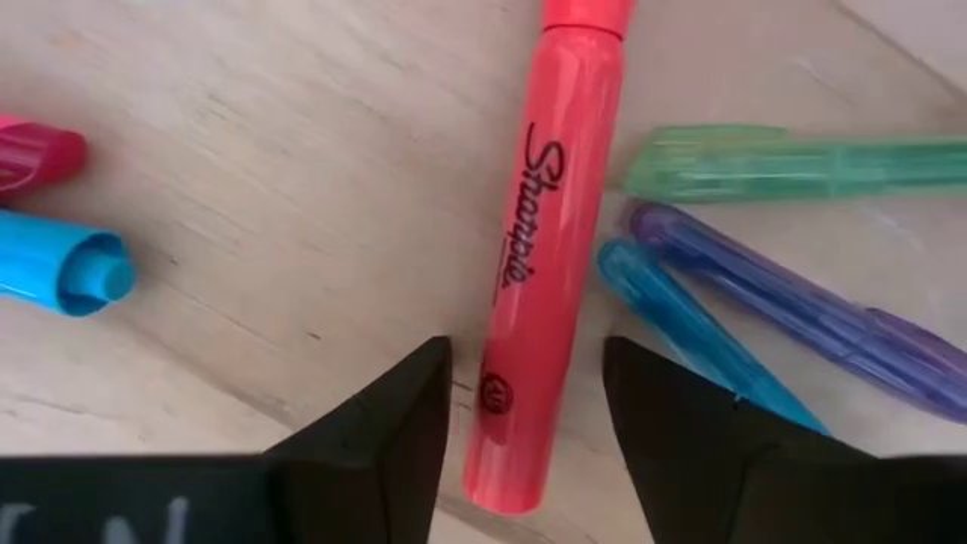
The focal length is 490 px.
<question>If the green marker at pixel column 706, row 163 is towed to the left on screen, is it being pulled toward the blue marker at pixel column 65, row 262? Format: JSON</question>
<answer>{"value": "yes"}</answer>
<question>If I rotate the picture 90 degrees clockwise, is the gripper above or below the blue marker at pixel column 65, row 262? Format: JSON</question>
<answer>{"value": "below"}</answer>
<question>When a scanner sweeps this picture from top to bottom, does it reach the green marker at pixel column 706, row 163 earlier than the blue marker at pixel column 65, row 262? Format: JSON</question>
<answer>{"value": "yes"}</answer>
